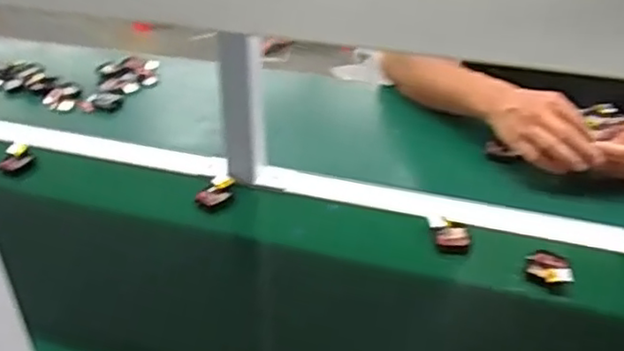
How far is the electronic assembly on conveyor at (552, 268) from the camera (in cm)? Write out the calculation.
Endpoints: (525, 257), (574, 281)
Actual size ≈ 5.5 cm
Apparent size = √((574 - 525)² + (281 - 257)²) = 55 px
Focal length ≈ 640 px
Distance from the camera = focal length × actual size / apparent size = 640 × 5.5 / 55 = 64.0 cm
